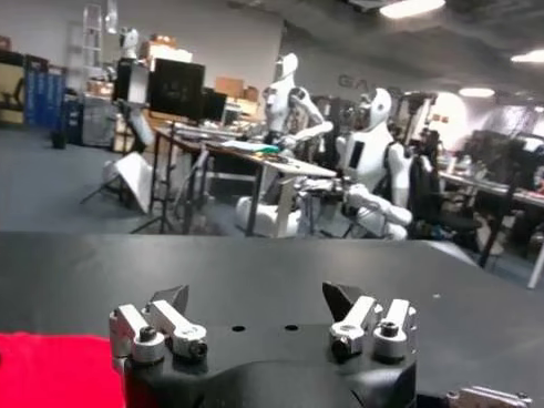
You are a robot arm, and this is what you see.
The surface at (218, 226) has a depth from the camera of 3.18 m.
How much farther the surface at (483, 163) is than the surface at (7, 220) from the camera: 0.93 m.
The real-world distance between the surface at (482, 373) and the surface at (7, 220) is approximately 2.92 m.
